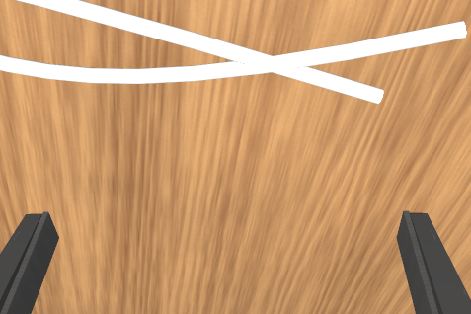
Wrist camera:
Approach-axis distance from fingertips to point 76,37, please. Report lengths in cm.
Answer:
6.1 centimeters
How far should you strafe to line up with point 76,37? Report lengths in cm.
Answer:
5.0 centimeters left
